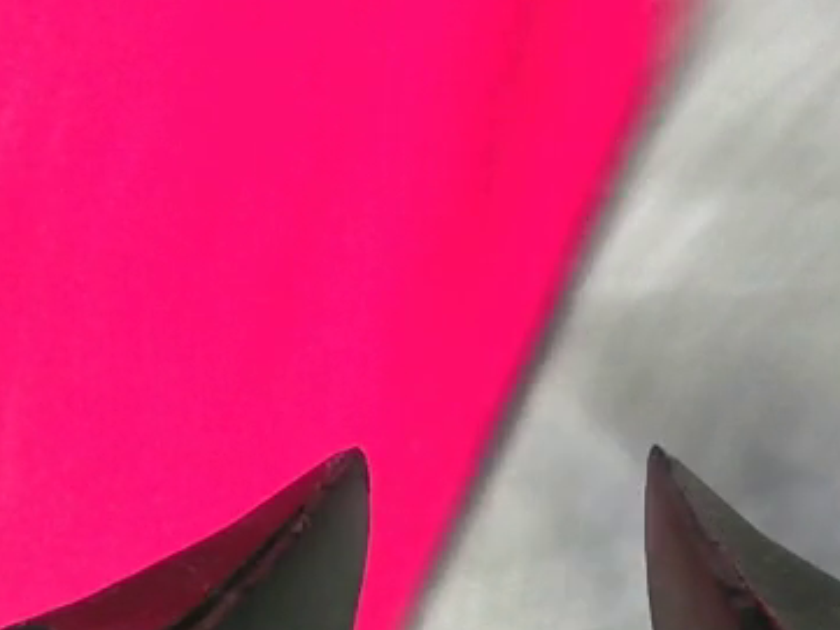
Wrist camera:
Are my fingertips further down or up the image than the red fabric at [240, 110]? Down.
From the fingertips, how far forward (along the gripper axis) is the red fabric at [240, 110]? 77 millimetres.
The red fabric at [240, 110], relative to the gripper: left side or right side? Left!
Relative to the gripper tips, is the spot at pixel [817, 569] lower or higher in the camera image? Lower.
